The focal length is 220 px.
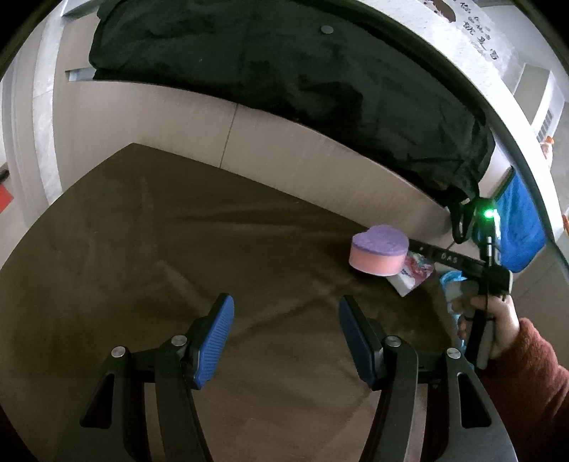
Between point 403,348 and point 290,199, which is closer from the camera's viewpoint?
point 403,348

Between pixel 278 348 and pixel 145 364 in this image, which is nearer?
pixel 145 364

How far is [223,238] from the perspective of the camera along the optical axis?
213mm

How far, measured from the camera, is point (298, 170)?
0.981ft

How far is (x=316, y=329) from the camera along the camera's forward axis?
0.182 m

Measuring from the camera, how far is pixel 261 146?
0.281 m

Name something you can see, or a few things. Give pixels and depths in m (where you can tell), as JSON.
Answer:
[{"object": "blue cloth", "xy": [519, 227]}, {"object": "black garment", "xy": [285, 70], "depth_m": 0.191}, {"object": "sponge", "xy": [379, 252], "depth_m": 0.223}, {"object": "beige backrest", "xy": [319, 152], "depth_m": 0.278}]

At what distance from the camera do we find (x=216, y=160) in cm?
29.9

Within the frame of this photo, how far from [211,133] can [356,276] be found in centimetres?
27.3

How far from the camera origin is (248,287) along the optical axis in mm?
187

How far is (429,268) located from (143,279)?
1.208ft

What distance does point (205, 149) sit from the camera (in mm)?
288

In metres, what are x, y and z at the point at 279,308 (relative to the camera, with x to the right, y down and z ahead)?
(-0.005, 0.059, 0.184)

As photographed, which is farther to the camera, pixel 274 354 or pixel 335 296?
pixel 335 296

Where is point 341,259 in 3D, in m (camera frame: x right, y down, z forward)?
(0.068, 0.024, 0.262)

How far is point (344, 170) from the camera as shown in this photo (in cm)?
28.9

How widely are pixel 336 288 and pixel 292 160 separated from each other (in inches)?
7.10

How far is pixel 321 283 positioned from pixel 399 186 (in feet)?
0.641
